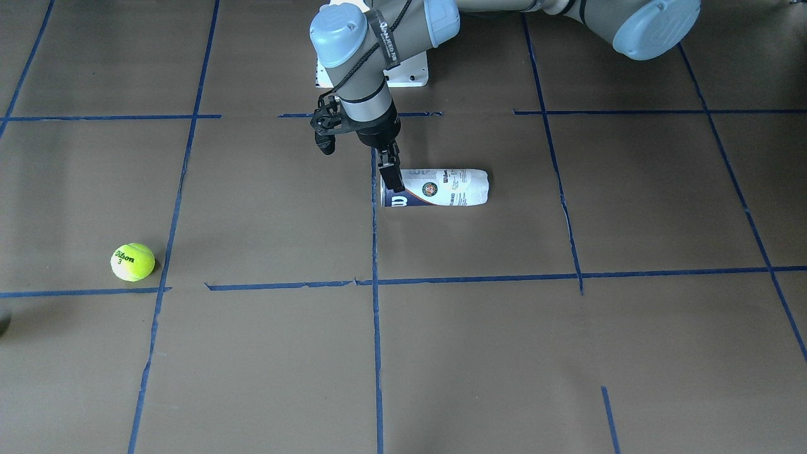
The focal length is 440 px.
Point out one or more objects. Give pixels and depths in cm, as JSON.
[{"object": "yellow tennis ball", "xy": [130, 262], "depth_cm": 76.7}]
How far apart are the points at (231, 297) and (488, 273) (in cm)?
49.1
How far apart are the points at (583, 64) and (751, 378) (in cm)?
76.6
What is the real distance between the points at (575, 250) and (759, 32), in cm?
89.5
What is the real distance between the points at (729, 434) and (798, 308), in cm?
30.2
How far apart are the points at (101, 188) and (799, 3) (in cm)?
179.2
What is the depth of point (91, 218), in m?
0.859
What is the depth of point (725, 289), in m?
0.858
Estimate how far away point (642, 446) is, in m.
0.733
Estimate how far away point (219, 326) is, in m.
0.785
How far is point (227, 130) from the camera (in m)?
0.963
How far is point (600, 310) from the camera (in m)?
0.831
